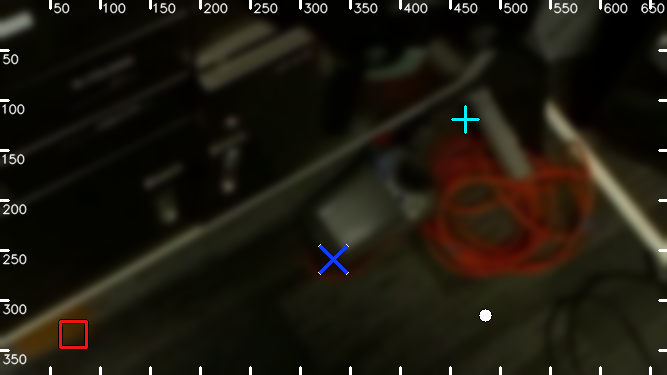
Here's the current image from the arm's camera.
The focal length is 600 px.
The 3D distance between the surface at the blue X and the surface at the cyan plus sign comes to 0.450 m.
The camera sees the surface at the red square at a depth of 1.068 m.
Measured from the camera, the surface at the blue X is 1.191 m away.
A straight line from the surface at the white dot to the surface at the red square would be 0.810 m long.
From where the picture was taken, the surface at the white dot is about 1.258 m away.
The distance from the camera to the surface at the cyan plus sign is 1.371 m.
